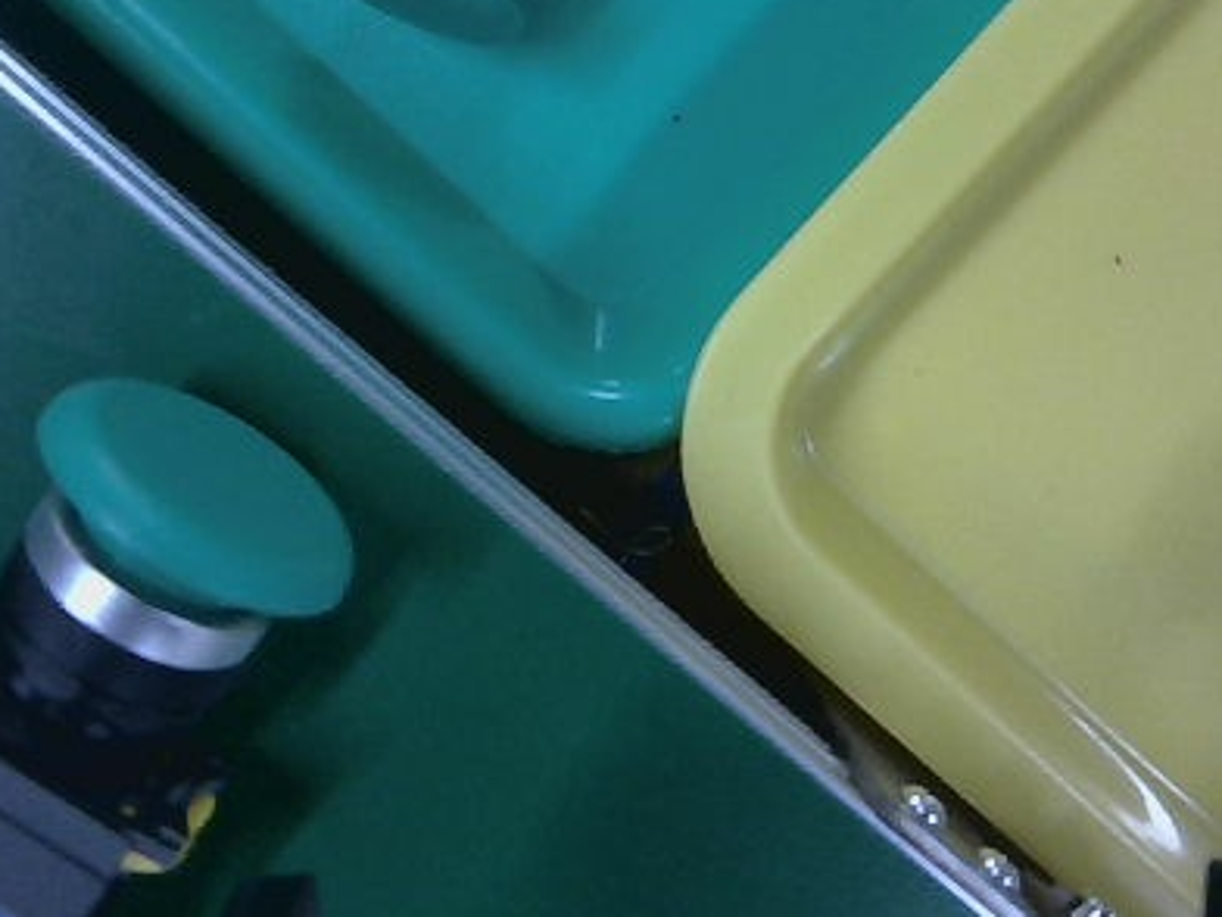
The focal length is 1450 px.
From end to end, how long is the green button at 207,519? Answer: The estimated length of the green button at 207,519 is 40 millimetres.
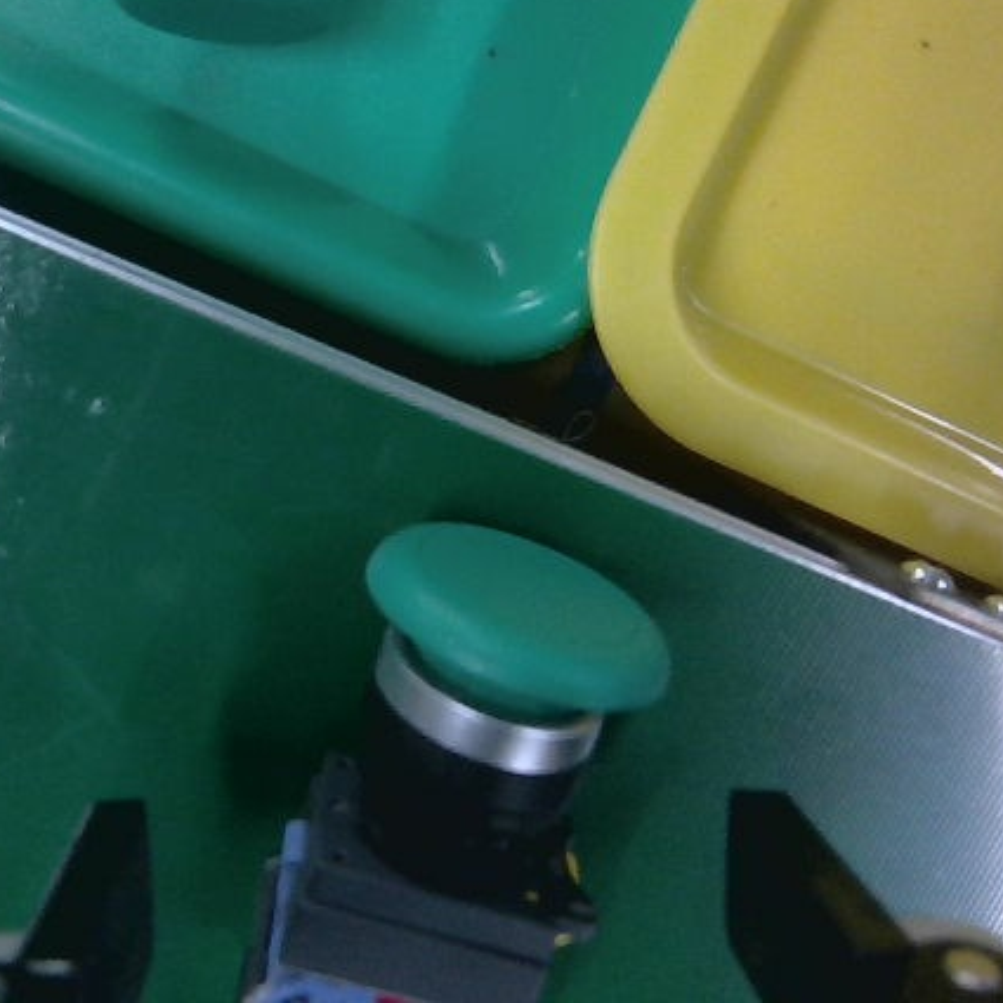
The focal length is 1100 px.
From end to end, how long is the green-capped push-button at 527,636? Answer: The estimated length of the green-capped push-button at 527,636 is 40 millimetres.
